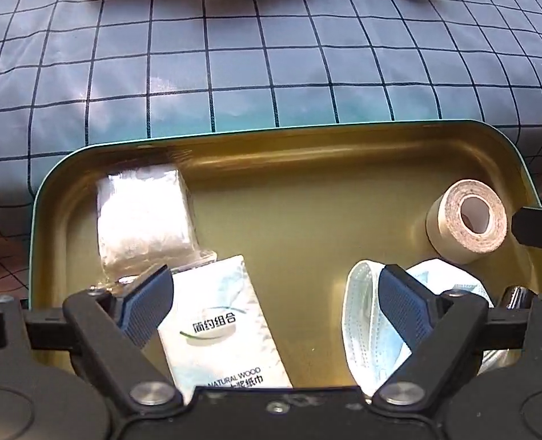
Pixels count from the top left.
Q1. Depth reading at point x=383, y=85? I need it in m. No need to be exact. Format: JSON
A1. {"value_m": 0.29}

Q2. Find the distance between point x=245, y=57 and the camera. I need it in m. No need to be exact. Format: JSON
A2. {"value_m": 0.28}

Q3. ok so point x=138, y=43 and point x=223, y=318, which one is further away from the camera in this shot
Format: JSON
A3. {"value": "point x=138, y=43"}

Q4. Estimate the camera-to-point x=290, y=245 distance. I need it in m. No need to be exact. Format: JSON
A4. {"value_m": 0.25}

